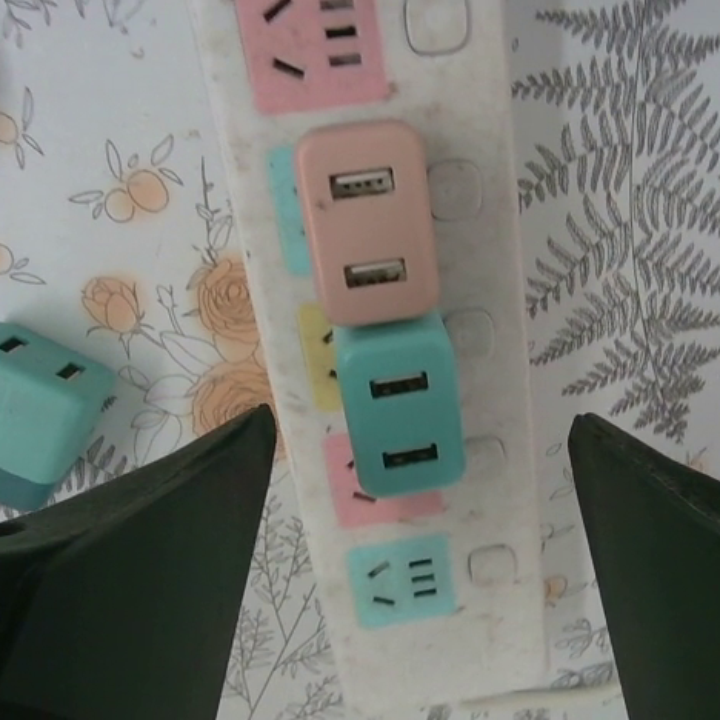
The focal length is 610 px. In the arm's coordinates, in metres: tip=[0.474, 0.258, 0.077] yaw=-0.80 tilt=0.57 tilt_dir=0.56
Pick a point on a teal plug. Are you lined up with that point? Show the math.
Teal plug: pixel (397, 366)
Spot straight below the gripper: (419, 426)
Error right in the picture ≈ -0.007 m
Error up in the picture ≈ 0.020 m
Picture right, in the arm's axes = (cos(yaw), sin(yaw)) = (cos(-0.80), sin(-0.80)) = (0.697, -0.717)
Picture up, in the arm's axes = (-sin(yaw), cos(yaw)) = (0.717, 0.697)
Move = error right · picture right + error up · picture up = -0.007 · (0.697, -0.717) + 0.020 · (0.717, 0.697) = (0.009, 0.019) m
New position = tip + move = (0.474, 0.258) + (0.009, 0.019) = (0.483, 0.277) m
Length of the move = √(0.009² + 0.019²) = 0.021 m
Lined up (within 0.02 m)? 0.021 ≥ 0.02, so no
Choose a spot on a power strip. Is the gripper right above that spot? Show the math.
Power strip: pixel (428, 574)
Spot straight below the gripper: (419, 426)
Error right in the picture ≈ 0.007 m
Error up in the picture ≈ -0.071 m
Picture right, in the arm's axes = (cos(yaw), sin(yaw)) = (cos(-0.80), sin(-0.80)) = (0.697, -0.717)
Picture up, in the arm's axes = (-sin(yaw), cos(yaw)) = (0.717, 0.697)
Move = error right · picture right + error up · picture up = 0.007 · (0.697, -0.717) + (-0.071) · (0.717, 0.697) = (-0.046, -0.055) m
New position = tip + move = (0.474, 0.258) + (-0.046, -0.055) = (0.428, 0.203) m
Length of the move = √((-0.046)² + (-0.055)²) = 0.072 m
Lined up (within 0.02 m)? 0.072 ≥ 0.02, so no
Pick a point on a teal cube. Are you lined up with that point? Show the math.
Teal cube: pixel (17, 400)
Spot straight below the gripper: (419, 426)
Error right in the picture ≈ -0.113 m
Error up in the picture ≈ -0.004 m
Picture right, in the arm's axes = (cos(yaw), sin(yaw)) = (cos(-0.80), sin(-0.80)) = (0.697, -0.717)
Picture up, in the arm's axes = (-sin(yaw), cos(yaw)) = (0.717, 0.697)
Move = error right · picture right + error up · picture up = -0.113 · (0.697, -0.717) + (-0.004) · (0.717, 0.697) = (-0.082, 0.078) m
New position = tip + move = (0.474, 0.258) + (-0.082, 0.078) = (0.392, 0.336) m
Length of the move = √((-0.082)² + 0.078²) = 0.113 m
Lined up (within 0.02 m)? 0.113 ≥ 0.02, so no
